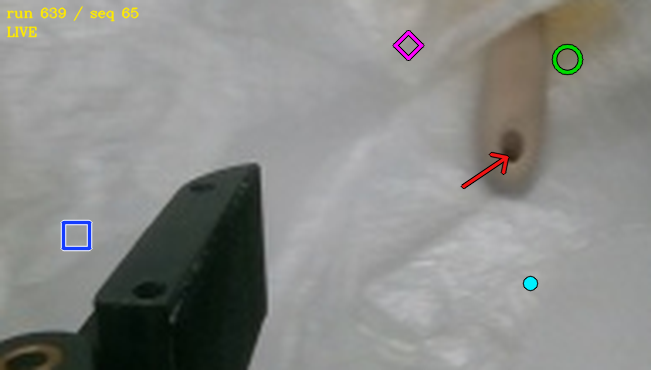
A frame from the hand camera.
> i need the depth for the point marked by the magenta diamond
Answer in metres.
0.261 m
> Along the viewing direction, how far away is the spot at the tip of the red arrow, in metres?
0.241 m
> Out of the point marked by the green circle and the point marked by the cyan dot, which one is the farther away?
The point marked by the green circle
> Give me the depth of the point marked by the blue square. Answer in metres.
0.217 m
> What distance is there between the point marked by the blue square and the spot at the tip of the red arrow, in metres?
0.136 m
